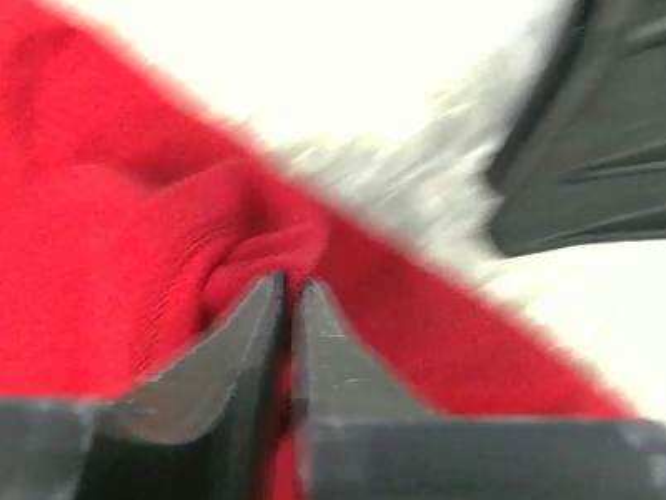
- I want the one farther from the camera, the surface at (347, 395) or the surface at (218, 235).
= surface at (218, 235)
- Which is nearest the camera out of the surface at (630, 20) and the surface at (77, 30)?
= surface at (630, 20)
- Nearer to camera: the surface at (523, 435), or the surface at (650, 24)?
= surface at (523, 435)
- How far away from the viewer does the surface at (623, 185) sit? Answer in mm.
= 190
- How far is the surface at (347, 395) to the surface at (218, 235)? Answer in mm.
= 187
